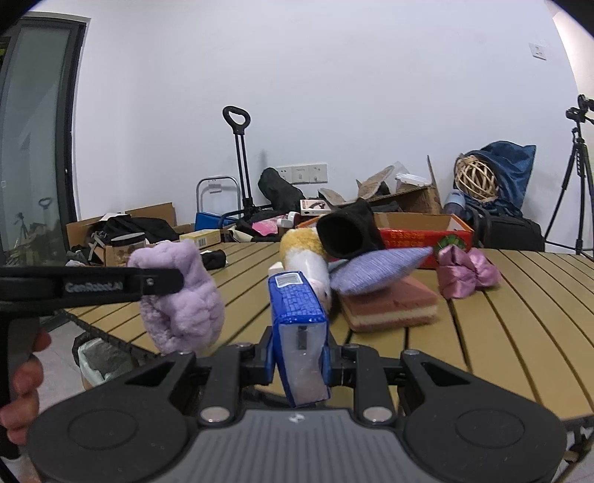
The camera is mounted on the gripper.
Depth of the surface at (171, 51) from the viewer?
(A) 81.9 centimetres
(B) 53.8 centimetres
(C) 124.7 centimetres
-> C
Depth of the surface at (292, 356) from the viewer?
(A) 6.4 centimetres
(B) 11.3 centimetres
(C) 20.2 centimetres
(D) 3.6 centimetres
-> B
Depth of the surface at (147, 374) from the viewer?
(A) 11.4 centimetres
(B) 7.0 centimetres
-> B
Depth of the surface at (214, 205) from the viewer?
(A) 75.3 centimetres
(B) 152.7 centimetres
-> B
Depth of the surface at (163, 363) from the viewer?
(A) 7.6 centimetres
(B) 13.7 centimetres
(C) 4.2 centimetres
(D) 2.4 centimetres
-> A
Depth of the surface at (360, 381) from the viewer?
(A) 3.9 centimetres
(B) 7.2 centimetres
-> B
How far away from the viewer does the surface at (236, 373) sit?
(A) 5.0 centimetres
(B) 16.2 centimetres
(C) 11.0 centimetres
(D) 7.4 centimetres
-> D
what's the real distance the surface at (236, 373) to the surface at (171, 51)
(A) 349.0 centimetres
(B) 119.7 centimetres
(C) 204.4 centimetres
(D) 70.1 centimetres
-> C
